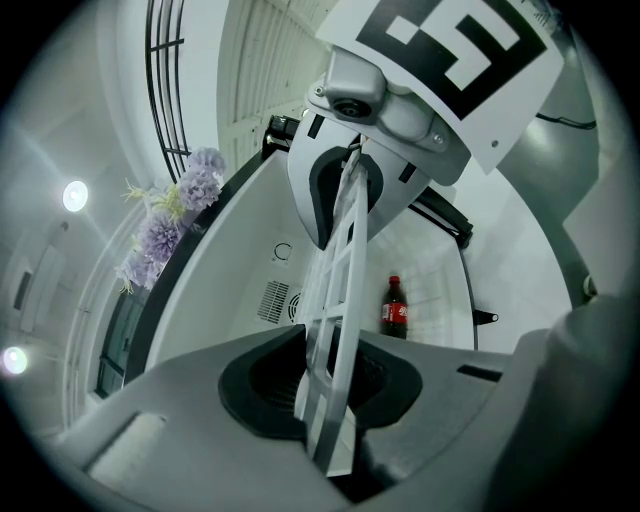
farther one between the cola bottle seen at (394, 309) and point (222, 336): The cola bottle seen at (394, 309)
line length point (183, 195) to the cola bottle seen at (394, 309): 41.7 cm
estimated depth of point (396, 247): 34.5 cm
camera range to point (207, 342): 15.9 cm
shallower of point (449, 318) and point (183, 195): Point (183, 195)
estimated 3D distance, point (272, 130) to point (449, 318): 45.7 cm
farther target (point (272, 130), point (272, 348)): Point (272, 130)
